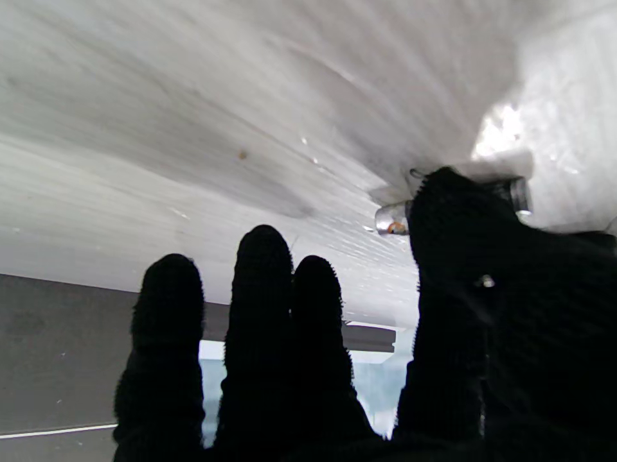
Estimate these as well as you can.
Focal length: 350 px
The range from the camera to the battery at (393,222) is 0.112 metres.
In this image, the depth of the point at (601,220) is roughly 0.107 metres.
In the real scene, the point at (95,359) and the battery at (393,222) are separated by 0.387 metres, point to point.
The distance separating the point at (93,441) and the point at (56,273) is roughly 0.184 metres.
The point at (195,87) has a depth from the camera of 0.065 metres.
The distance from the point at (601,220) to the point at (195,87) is 0.126 metres.
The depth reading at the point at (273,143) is 0.081 metres.
